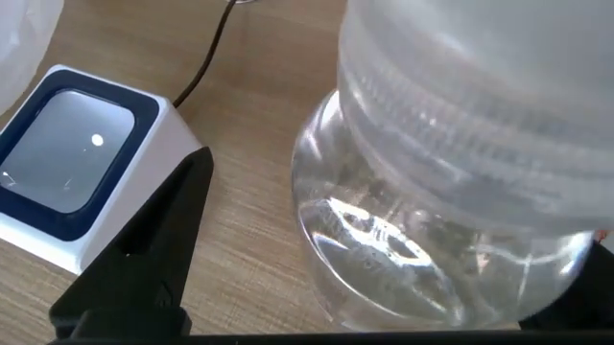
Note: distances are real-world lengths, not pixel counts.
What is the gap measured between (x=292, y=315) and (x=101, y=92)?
0.598 feet

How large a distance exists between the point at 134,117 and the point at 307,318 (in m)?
0.160

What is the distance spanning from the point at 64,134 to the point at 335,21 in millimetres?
230

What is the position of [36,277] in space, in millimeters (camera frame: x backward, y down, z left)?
(-204, 72, 176)

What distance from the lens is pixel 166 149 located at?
196mm

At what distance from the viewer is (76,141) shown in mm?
190

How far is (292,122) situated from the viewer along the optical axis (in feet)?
0.805

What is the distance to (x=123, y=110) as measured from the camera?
19.4cm

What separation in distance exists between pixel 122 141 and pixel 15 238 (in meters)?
0.075

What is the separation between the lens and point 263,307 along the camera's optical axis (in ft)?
0.622

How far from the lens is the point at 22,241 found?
169 millimetres

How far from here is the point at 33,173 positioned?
182mm

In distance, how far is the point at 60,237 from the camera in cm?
16.3

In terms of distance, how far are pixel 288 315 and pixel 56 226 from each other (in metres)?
0.137

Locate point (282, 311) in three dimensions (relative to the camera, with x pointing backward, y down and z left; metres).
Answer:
(-0.187, 0.087, 0.014)

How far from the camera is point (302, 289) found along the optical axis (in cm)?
19.2

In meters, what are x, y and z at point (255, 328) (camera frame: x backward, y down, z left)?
(-0.186, 0.096, 0.030)
